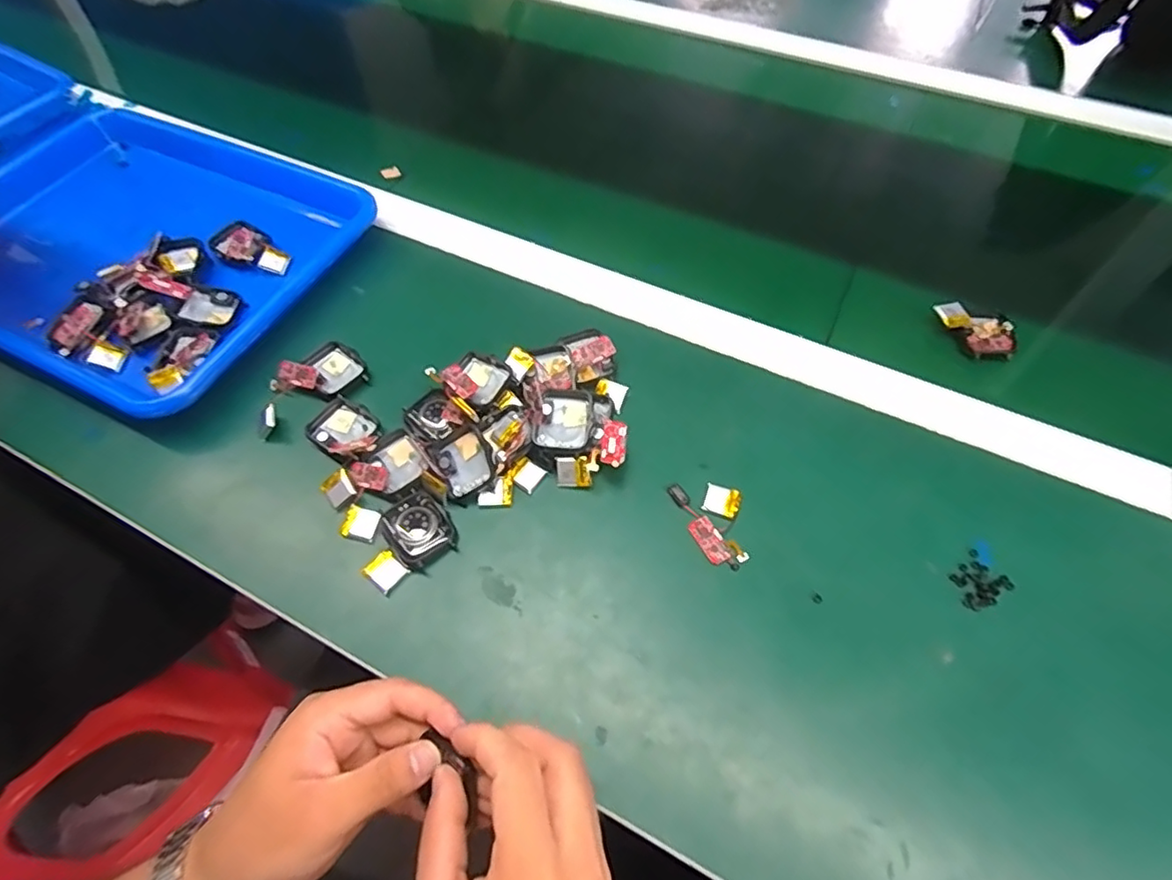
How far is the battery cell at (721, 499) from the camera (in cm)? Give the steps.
Opposite edges: (704, 496), (740, 506)
Actual size: about 2.4 cm
Size in pixels = sqrt((740 - 704)^2 + (506 - 496)^2) = 37 px
Focal length: about 610 px
Depth = focal length * actual size / size in pixels = 610 * 2.4 / 37 = 39.6 cm
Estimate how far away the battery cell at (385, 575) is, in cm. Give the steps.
Opposite edges: (397, 559), (373, 583)
Actual size: about 2.1 cm
Size in pixels = sqrt((397 - 373)^2 + (583 - 559)^2) = 34 px
Depth = focal length * actual size / size in pixels = 610 * 2.1 / 34 = 37.7 cm
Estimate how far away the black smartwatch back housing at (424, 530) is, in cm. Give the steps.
Opposite edges: (400, 500), (436, 559)
Actual size: about 4.2 cm
Size in pixels = sqrt((436 - 400)^2 + (559 - 500)^2) = 69 px
Depth = focal length * actual size / size in pixels = 610 * 4.2 / 69 = 37.1 cm
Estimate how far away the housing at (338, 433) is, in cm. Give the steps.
Opposite edges: (322, 410), (366, 451)
Actual size: about 4.1 cm
Size in pixels = sqrt((366 - 322)^2 + (451 - 410)^2) = 60 px
Depth = focal length * actual size / size in pixels = 610 * 4.1 / 60 = 41.7 cm
